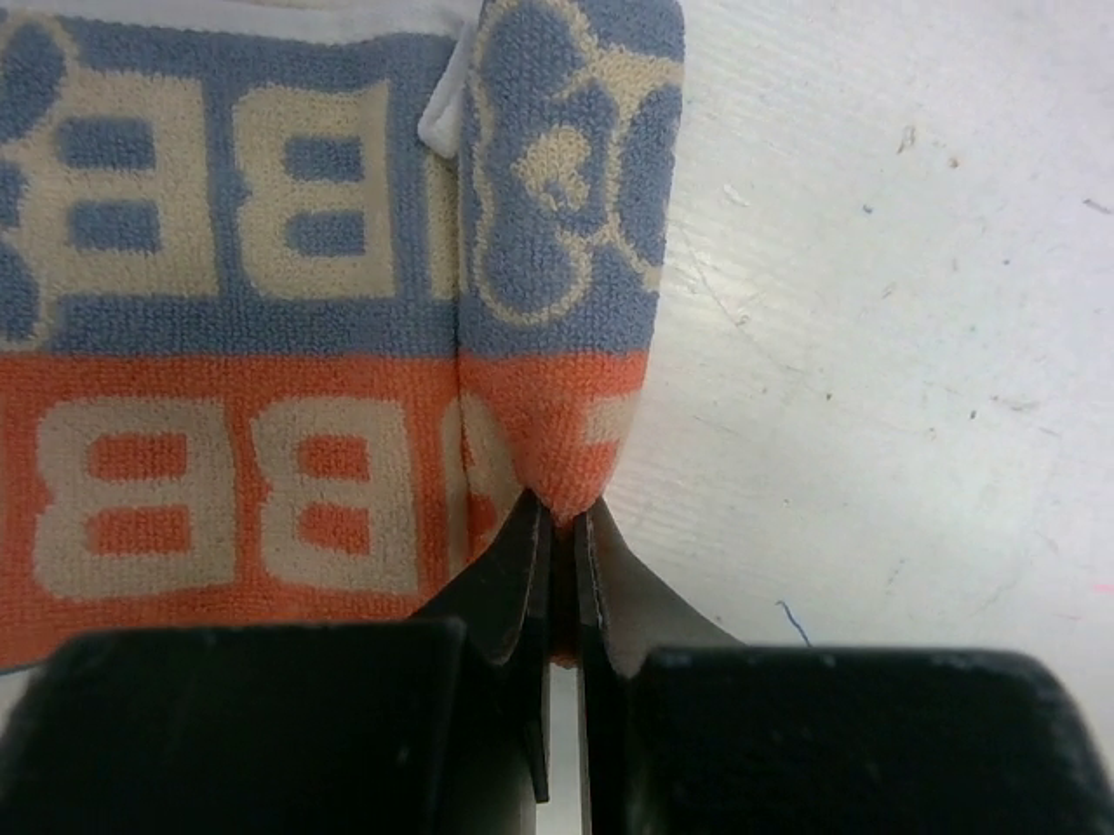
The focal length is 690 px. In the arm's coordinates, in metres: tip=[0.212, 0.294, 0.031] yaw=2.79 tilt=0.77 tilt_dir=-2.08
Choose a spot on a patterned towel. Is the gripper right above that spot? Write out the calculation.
Patterned towel: pixel (303, 340)
Where the gripper would land: (553, 491)
Gap right in the picture ≈ -0.056 m
Gap up in the picture ≈ 0.036 m
Picture right, in the arm's axes = (cos(yaw), sin(yaw)) = (cos(2.79), sin(2.79)) = (-0.939, 0.344)
Picture up, in the arm's axes = (-sin(yaw), cos(yaw)) = (-0.344, -0.939)
Move = gap right × picture right + gap up × picture up = -0.056 × (-0.939, 0.344) + 0.036 × (-0.344, -0.939) = (0.040, -0.053) m
Goal = tip + move = (0.212, 0.294) + (0.040, -0.053) = (0.252, 0.241) m
Length of the move = √(0.040² + (-0.053)²) = 0.066 m
Lined up (within 0.02 m)? 0.066 ≥ 0.02, so no
